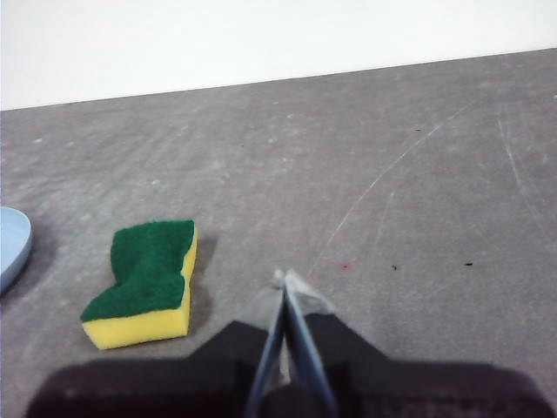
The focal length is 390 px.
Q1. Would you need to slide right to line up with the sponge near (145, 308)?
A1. no

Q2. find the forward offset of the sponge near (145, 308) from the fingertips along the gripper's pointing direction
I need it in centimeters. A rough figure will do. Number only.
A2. 11

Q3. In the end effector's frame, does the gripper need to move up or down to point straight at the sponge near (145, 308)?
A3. down

